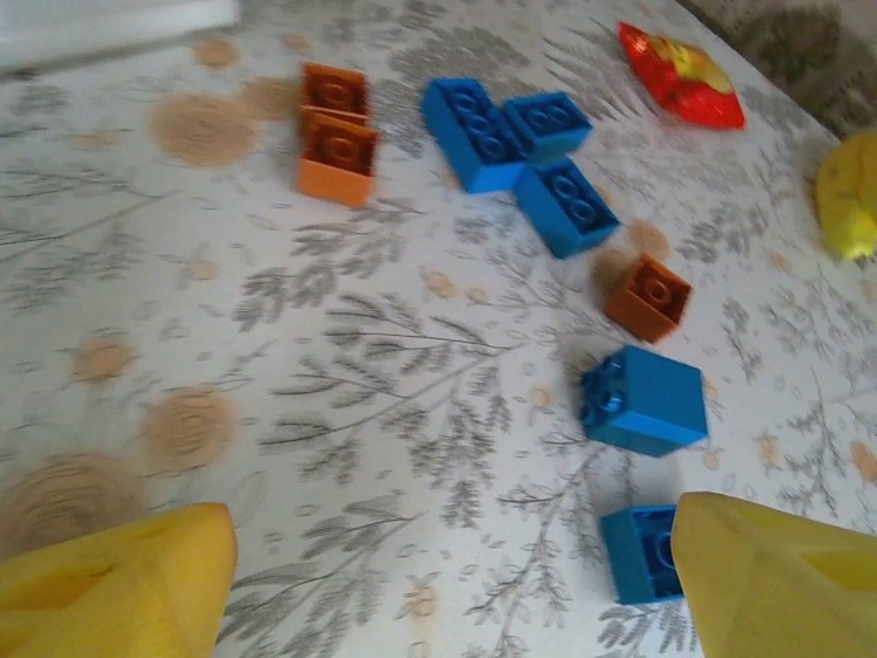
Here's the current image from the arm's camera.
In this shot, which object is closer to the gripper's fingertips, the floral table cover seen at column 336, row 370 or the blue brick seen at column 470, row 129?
The floral table cover.
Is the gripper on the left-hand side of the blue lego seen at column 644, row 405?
Yep.
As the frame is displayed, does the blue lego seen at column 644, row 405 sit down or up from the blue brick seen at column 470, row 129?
Down.
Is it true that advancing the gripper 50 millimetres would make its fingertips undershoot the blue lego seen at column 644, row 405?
Yep.
